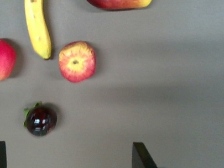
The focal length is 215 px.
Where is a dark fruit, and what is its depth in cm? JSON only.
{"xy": [40, 120], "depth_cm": 40.0}
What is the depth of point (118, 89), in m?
0.43
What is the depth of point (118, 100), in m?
0.43
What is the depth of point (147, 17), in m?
0.40
